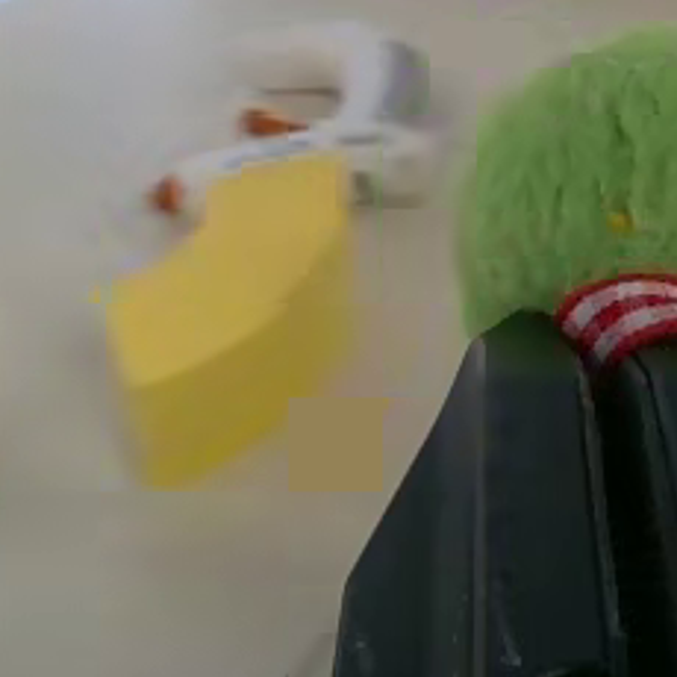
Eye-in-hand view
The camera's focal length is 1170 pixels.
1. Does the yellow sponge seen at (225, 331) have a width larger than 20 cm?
no
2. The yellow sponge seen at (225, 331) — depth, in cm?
About 35.8 cm.
